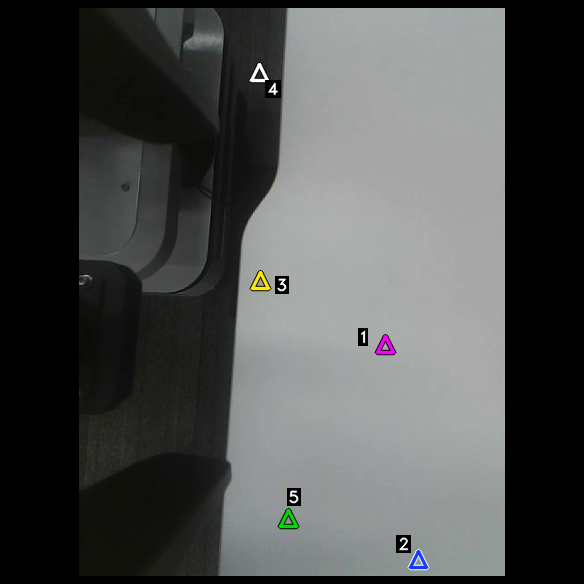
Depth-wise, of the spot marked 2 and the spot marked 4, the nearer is the spot marked 2.
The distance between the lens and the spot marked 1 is 0.32 m.
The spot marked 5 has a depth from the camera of 0.31 m.
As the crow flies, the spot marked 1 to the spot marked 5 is 0.14 m.
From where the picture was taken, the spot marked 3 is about 0.32 m away.
